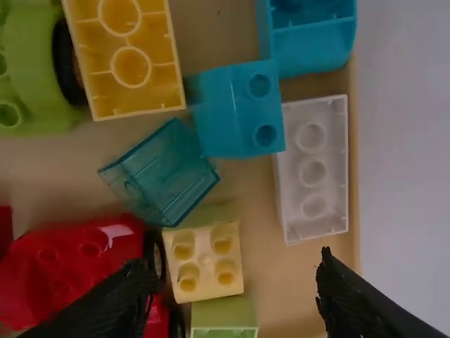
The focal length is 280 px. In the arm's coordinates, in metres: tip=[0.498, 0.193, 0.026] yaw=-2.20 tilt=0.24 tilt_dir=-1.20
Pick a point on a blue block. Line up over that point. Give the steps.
Blue block: at (163, 176)
Spot straight below the gripper: (224, 235)
Gap right in the image ≈ -0.024 m
Gap up in the image ≈ 0.030 m
Image right, in the arm's axes = (cos(yaw), sin(yaw)) = (cos(-2.20), sin(-2.20)) = (-0.589, -0.808)
Image up, in the arm's axes = (-sin(yaw), cos(yaw)) = (0.808, -0.589)
Move = gap right × image right + gap up × image up = -0.024 × (-0.589, -0.808) + 0.030 × (0.808, -0.589) = (0.038, 0.002) m
Goal = tip + move = (0.498, 0.193) + (0.038, 0.002) = (0.536, 0.195) m
Length of the move = √(0.038² + 0.002²) = 0.038 m
Lined up before the move (within 0.02 m)? 0.038 ≥ 0.02, so no
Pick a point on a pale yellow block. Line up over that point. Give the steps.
Pale yellow block: at (204, 246)
Spot straight below the gripper: (224, 235)
Gap right in the image ≈ -0.009 m
Gap up in the image ≈ -0.004 m
Image right, in the arm's axes = (cos(yaw), sin(yaw)) = (cos(-2.20), sin(-2.20)) = (-0.589, -0.808)
Image up, in the arm's axes = (-sin(yaw), cos(yaw)) = (0.808, -0.589)
Move = gap right × image right + gap up × image up = -0.009 × (-0.589, -0.808) + (-0.004) × (0.808, -0.589) = (0.002, 0.010) m
Goal = tip + move = (0.498, 0.193) + (0.002, 0.010) = (0.500, 0.203) m
Length of the move = √(0.002² + 0.010²) = 0.010 m
Lined up before the move (within 0.02 m)? 0.010 < 0.02, so yes
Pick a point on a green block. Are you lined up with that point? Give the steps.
Green block: at (227, 317)
Spot straight below the gripper: (224, 235)
Gap right in the image ≈ 0.001 m
Gap up in the image ≈ -0.046 m
Image right, in the arm's axes = (cos(yaw), sin(yaw)) = (cos(-2.20), sin(-2.20)) = (-0.589, -0.808)
Image up, in the arm's axes = (-sin(yaw), cos(yaw)) = (0.808, -0.589)
Move = gap right × image right + gap up × image up = 0.001 × (-0.589, -0.808) + (-0.046) × (0.808, -0.589) = (-0.038, 0.026) m
Goal = tip + move = (0.498, 0.193) + (-0.038, 0.026) = (0.460, 0.219) m
Length of the move = √((-0.038)² + 0.026²) = 0.046 m
Lined up (within 0.02 m)? 0.046 ≥ 0.02, so no
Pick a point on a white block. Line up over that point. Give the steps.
White block: at (311, 170)
Spot straight below the gripper: (224, 235)
Gap right in the image ≈ 0.040 m
Gap up in the image ≈ 0.027 m
Image right, in the arm's axes = (cos(yaw), sin(yaw)) = (cos(-2.20), sin(-2.20)) = (-0.589, -0.808)
Image up, in the arm's axes = (-sin(yaw), cos(yaw)) = (0.808, -0.589)
Move = gap right × image right + gap up × image up = 0.040 × (-0.589, -0.808) + 0.027 × (0.808, -0.589) = (-0.002, -0.048) m
Goal = tip + move = (0.498, 0.193) + (-0.002, -0.048) = (0.496, 0.145) m
Length of the move = √((-0.002)² + (-0.048)²) = 0.048 m
Lined up before the move (within 0.02 m)? 0.048 ≥ 0.02, so no
